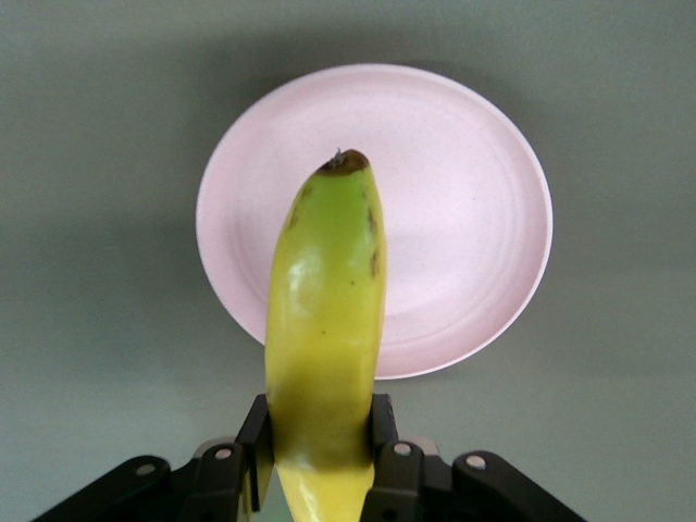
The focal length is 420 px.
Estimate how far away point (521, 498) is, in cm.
9.4
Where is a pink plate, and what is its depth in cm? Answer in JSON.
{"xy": [460, 174], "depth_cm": 23.1}
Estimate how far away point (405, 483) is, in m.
0.100
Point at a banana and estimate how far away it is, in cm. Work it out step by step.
Position in the image: (324, 320)
Opposite edges: (267, 332), (380, 339)
Size in the image = sqrt((380 - 267)^2 + (339 - 332)^2) = 113 px
Physical size: about 3.6 cm
Depth = focal length * physical size / size in the image = 420 * 3.6 / 113 = 13.4 cm
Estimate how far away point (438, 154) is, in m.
0.226
